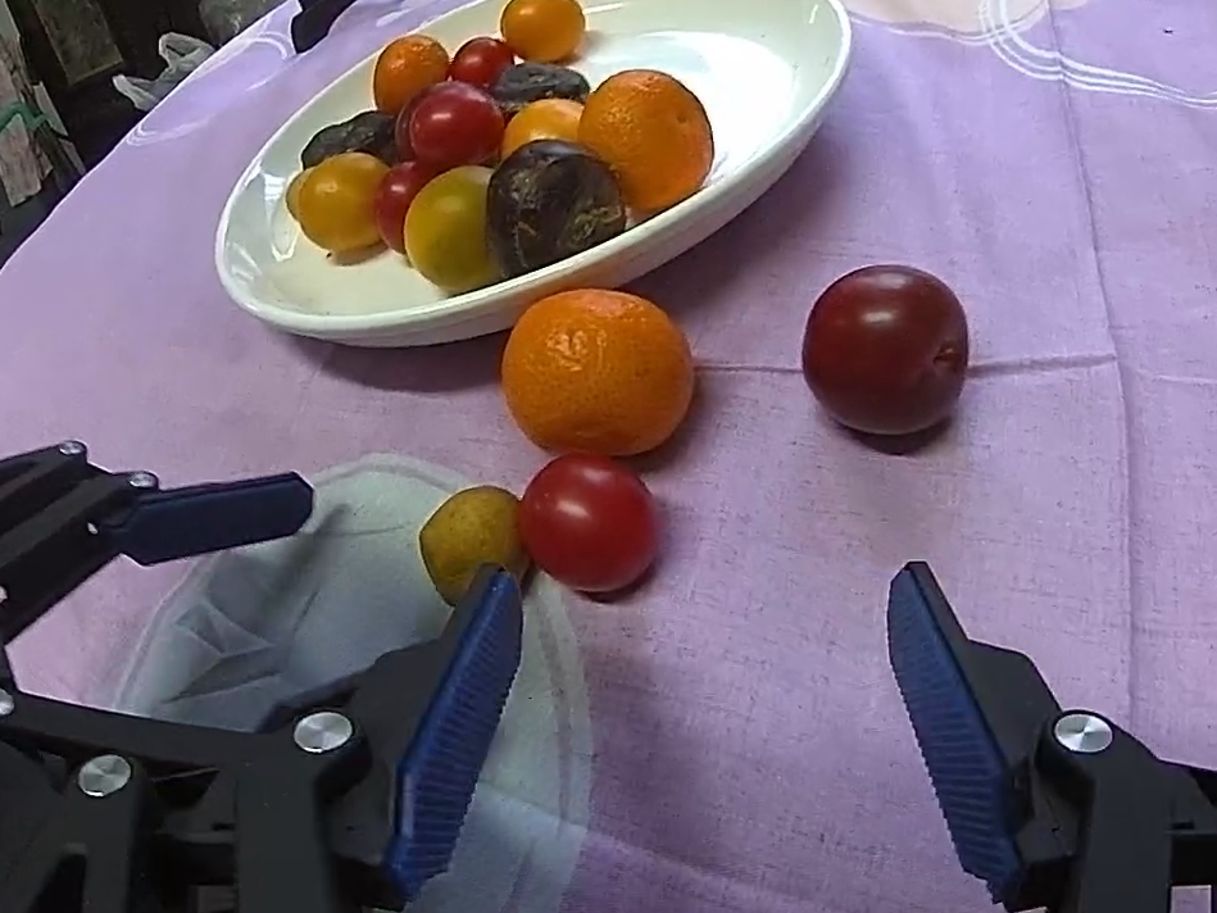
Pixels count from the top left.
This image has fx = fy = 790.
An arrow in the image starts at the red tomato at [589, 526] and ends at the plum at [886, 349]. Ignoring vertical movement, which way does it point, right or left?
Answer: right
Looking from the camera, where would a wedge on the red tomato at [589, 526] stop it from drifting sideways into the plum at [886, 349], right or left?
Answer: right
